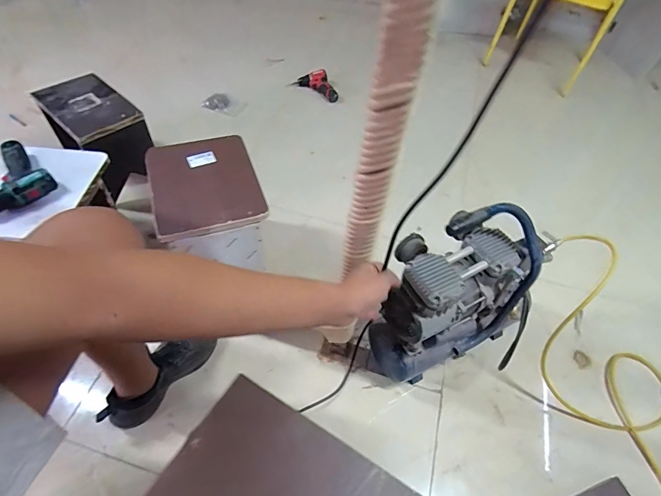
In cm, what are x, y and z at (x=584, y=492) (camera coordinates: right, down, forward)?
(55.2, 53.1, 84.3)

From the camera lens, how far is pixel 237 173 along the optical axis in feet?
3.018

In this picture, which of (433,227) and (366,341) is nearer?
(366,341)

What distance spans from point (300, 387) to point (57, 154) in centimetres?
87.2

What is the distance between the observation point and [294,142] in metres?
1.544

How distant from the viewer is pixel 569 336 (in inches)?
42.23

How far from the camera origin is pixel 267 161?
4.702ft

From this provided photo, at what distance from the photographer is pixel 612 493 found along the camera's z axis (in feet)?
2.769

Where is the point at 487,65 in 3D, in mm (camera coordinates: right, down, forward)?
(805, -936, 1993)

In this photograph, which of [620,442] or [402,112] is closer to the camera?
[402,112]

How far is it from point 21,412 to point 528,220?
80.7 cm

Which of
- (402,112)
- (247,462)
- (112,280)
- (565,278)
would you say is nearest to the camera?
(112,280)

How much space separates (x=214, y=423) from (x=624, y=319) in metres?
1.203

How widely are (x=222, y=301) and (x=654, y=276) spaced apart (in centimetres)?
145.8

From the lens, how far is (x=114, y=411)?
2.591 ft

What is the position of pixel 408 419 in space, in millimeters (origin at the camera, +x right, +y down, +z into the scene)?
(183, 403, 910)

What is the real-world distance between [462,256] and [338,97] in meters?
1.195

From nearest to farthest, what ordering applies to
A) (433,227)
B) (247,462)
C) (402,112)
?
1. (247,462)
2. (402,112)
3. (433,227)

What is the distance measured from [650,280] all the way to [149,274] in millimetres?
1492

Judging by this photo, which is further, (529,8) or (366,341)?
(529,8)

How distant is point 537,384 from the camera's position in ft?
3.226

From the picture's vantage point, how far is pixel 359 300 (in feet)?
1.601

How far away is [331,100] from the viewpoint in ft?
5.610
